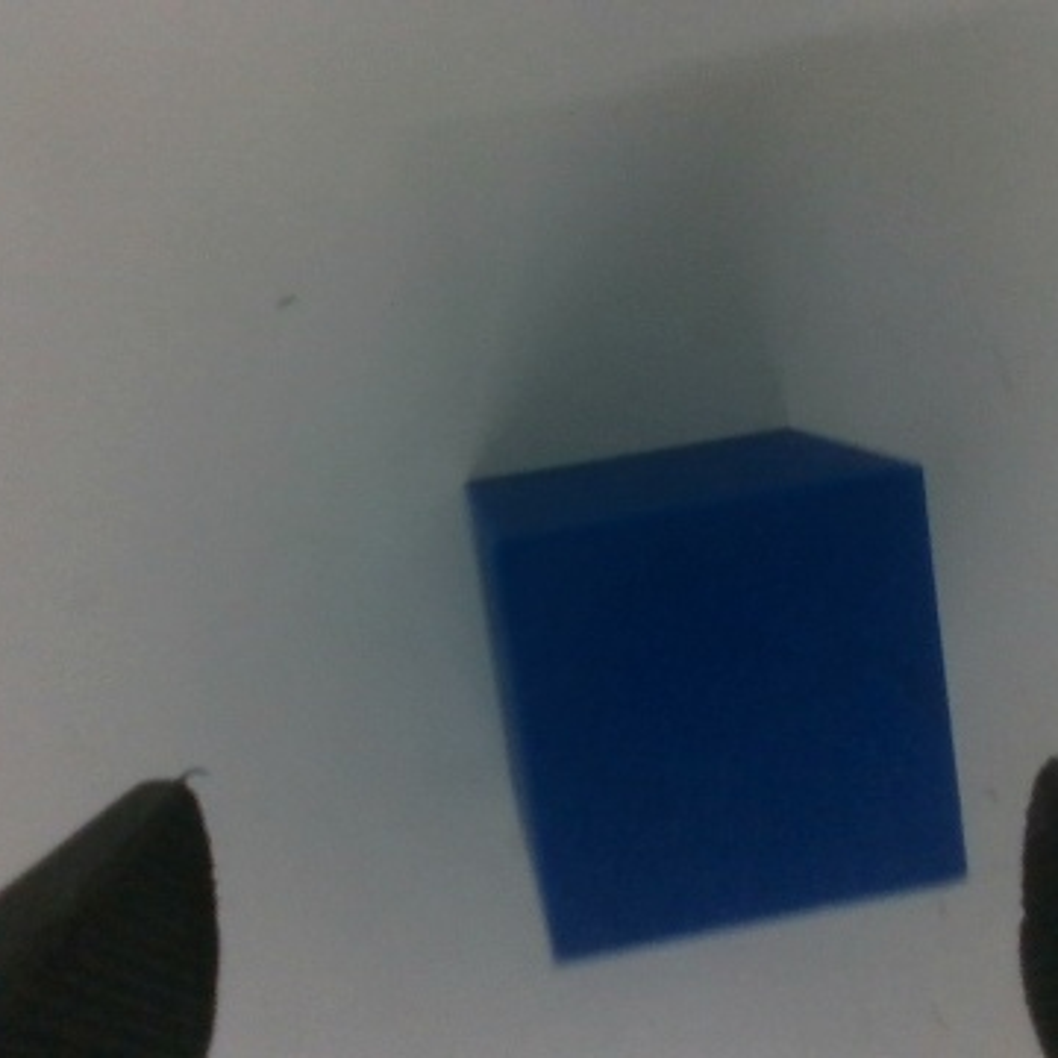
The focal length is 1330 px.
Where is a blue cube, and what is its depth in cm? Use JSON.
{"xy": [718, 692], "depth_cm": 14.8}
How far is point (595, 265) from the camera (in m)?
0.189
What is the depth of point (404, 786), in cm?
19.9
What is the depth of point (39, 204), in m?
0.178
